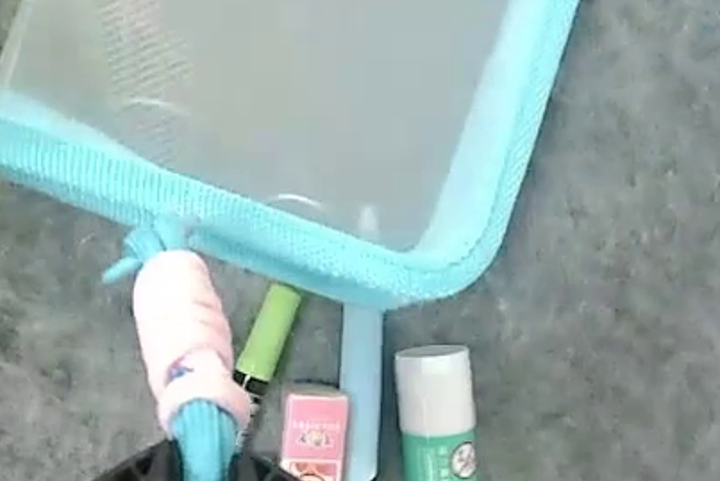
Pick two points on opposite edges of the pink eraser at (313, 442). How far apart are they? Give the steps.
Physical size ≈ 1.7 cm
Edges: (283, 440), (346, 445)
Apparent size = sqrt((346 - 283)^2 + (445 - 440)^2) = 63 px
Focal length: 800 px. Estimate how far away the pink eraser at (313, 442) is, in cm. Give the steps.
Distance = focal length * physical size / apparent size = 800 * 1.7 / 63 = 21.6 cm
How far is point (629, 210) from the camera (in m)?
0.230
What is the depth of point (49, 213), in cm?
21.1
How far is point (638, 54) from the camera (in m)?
0.226
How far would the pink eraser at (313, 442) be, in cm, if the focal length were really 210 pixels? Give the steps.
Distance = focal length * physical size / apparent size = 210 * 1.7 / 63 = 5.7 cm
